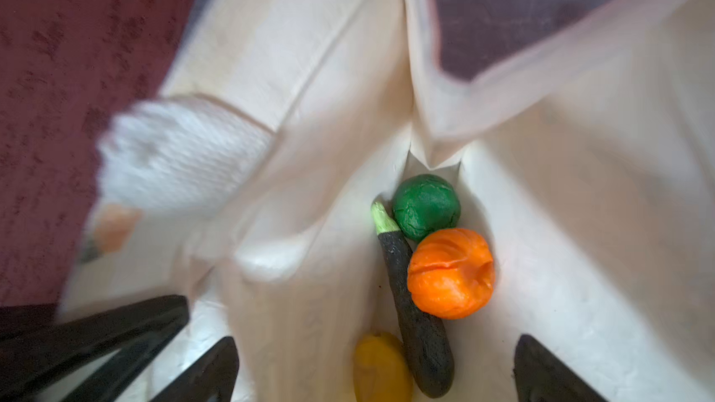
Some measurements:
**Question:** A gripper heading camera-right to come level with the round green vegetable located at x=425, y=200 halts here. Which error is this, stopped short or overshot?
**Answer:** stopped short

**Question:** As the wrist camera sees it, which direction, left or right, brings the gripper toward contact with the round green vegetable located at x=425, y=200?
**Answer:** right

